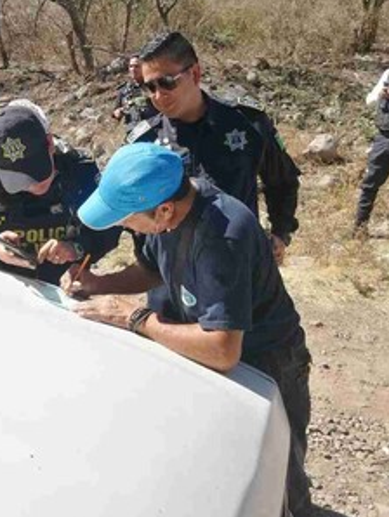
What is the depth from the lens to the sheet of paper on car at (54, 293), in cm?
212.7
